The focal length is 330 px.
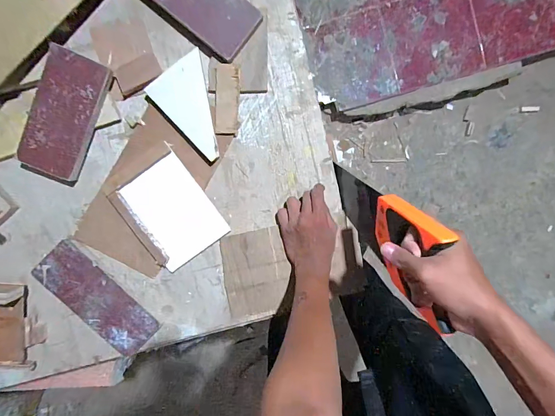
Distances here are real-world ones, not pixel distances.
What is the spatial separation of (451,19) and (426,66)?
177 mm

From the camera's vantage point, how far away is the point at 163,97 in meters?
0.53

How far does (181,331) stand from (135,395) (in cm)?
119.5

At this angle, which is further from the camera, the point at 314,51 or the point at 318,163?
the point at 314,51

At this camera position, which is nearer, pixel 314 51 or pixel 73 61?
pixel 73 61

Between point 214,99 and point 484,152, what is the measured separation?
3.804 ft

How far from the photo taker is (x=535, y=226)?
1301 mm

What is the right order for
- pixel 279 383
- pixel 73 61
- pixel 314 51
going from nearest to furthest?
pixel 279 383
pixel 73 61
pixel 314 51

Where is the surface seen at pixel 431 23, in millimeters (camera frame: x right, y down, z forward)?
(519, -623, 1111)

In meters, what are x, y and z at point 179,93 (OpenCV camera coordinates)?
(-0.160, -0.185, 0.534)

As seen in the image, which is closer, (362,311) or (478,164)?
(362,311)

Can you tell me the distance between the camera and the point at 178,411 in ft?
4.87

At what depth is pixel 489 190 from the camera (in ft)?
4.24

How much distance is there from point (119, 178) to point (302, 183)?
1.031ft

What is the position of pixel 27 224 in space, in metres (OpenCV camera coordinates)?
(-0.433, 0.028, 0.571)

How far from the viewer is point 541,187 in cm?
129.1

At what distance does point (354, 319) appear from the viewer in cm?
59.4

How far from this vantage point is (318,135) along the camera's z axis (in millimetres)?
571

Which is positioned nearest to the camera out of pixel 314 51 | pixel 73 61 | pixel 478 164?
pixel 73 61

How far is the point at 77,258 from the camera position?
22.18 inches

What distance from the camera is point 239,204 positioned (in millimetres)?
576

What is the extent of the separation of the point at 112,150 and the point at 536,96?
145.4cm

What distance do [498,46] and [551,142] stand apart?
45.0cm
